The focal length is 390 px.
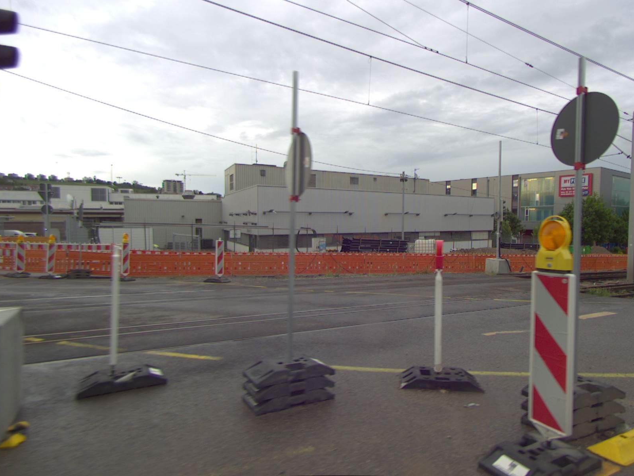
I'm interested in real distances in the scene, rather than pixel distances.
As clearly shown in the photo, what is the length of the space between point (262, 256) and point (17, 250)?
376 inches

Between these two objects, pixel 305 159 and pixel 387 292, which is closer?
pixel 305 159

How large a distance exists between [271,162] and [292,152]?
50.0 meters

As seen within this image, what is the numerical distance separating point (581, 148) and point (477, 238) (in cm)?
5442

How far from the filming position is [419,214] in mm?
47411

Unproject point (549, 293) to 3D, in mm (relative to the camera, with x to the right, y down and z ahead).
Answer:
(1573, 362, 2552)

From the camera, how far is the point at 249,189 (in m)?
39.1

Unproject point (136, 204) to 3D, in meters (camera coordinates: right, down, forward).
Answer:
(-22.93, -4.05, 51.14)

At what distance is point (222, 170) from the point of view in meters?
56.3

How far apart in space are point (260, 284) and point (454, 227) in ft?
145

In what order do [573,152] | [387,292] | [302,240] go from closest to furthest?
[573,152]
[387,292]
[302,240]

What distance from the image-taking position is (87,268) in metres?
16.5

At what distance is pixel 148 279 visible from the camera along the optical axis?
42.3 ft

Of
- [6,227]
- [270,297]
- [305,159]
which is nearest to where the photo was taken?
[305,159]

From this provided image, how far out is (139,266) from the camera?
16884mm

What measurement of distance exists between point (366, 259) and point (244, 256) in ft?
19.9

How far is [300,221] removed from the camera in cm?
3923

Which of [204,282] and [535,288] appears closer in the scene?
[535,288]

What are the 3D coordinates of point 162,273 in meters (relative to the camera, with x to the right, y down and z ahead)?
(-6.12, 1.35, 15.90)

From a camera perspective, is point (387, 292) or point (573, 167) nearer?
point (573, 167)

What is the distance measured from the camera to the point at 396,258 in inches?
791

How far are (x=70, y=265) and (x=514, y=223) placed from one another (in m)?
74.6

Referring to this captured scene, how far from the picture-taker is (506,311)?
7961 millimetres
